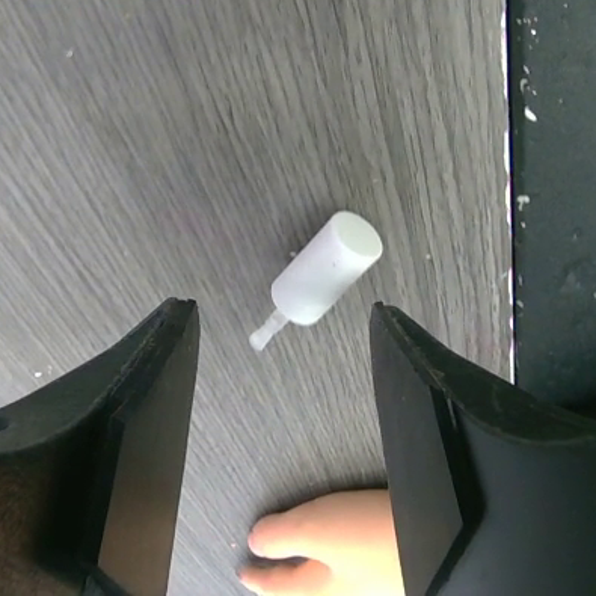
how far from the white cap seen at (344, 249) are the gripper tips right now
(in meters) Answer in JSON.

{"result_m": 0.02}

